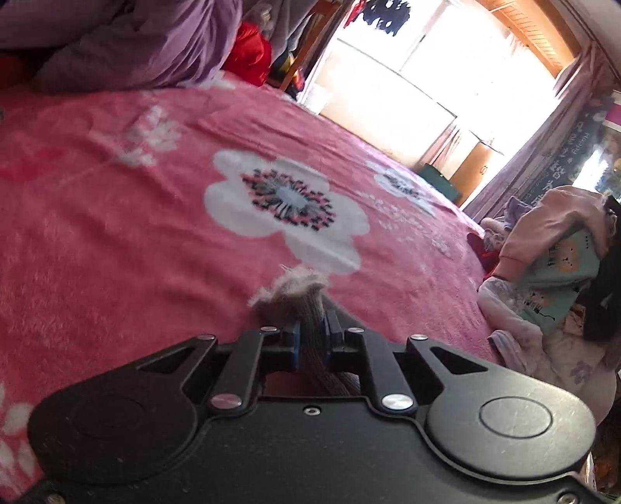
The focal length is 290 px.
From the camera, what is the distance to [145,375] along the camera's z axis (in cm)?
6.3

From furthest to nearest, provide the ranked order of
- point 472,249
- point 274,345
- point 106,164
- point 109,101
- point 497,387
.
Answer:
point 472,249 > point 109,101 > point 106,164 > point 274,345 > point 497,387

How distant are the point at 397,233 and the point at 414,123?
2.99m

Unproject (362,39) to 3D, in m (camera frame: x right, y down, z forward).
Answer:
(0.547, -2.277, 2.482)

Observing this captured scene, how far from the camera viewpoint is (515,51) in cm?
203.5

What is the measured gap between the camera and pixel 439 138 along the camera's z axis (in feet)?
9.37

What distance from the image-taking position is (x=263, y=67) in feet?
2.35

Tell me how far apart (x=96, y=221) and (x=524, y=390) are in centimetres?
24.5

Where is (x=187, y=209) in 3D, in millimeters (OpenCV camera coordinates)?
(-105, -35, 227)

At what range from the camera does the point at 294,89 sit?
121.9cm

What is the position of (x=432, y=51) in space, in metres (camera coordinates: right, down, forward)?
(1.314, -2.170, 2.396)

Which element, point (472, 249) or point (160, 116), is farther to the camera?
point (472, 249)

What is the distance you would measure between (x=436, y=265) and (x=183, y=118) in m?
0.43

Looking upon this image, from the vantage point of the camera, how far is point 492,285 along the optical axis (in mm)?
417

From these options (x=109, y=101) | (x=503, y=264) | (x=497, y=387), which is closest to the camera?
(x=497, y=387)

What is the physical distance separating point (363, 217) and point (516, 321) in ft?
0.90

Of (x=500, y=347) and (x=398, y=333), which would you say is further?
(x=500, y=347)

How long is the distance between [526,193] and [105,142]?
91.56 inches

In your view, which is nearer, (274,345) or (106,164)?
(274,345)

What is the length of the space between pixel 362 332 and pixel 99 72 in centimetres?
42.6

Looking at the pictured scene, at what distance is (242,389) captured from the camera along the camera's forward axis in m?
0.06

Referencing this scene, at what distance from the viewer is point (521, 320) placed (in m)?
0.33

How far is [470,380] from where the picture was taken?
0.06 m
